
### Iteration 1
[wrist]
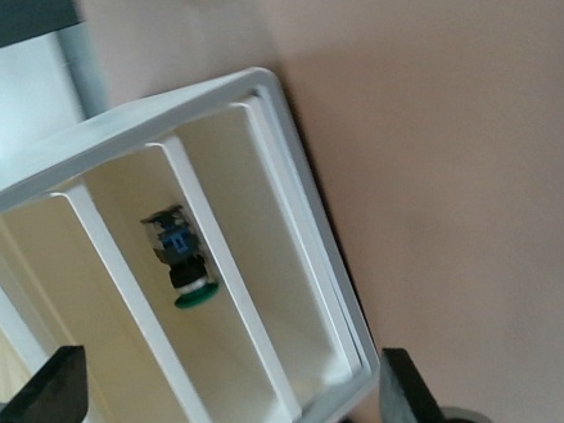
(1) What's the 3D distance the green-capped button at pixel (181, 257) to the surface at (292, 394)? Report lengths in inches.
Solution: 5.5
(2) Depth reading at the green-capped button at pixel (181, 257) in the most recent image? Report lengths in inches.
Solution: 15.3

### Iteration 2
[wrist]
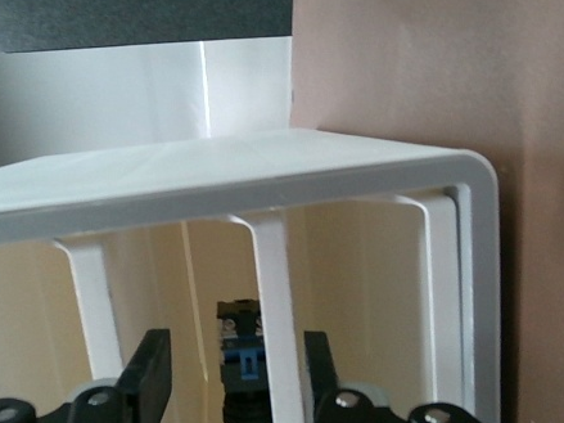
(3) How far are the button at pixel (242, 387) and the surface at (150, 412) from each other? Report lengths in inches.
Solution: 4.6

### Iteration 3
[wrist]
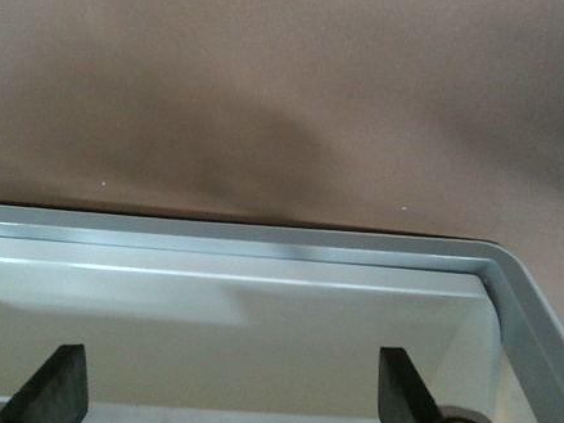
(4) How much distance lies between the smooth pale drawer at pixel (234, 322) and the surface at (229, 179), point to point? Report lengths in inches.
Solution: 2.4
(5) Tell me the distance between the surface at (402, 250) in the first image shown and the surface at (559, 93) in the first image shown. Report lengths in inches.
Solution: 6.2
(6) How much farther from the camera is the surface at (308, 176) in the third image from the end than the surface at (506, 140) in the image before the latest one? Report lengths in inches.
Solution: 7.1
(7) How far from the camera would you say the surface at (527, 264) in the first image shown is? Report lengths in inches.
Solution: 10.1
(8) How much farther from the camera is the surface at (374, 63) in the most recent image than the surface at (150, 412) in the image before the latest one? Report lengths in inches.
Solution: 1.0
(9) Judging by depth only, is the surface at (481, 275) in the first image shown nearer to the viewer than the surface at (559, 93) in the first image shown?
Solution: No.
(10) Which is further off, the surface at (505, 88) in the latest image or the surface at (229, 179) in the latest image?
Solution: surface at (229, 179) in the latest image
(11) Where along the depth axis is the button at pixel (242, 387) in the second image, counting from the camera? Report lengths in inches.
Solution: 10.0
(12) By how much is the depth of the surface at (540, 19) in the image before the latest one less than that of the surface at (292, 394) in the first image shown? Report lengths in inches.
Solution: 9.2
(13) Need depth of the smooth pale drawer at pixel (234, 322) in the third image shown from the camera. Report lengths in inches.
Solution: 8.4
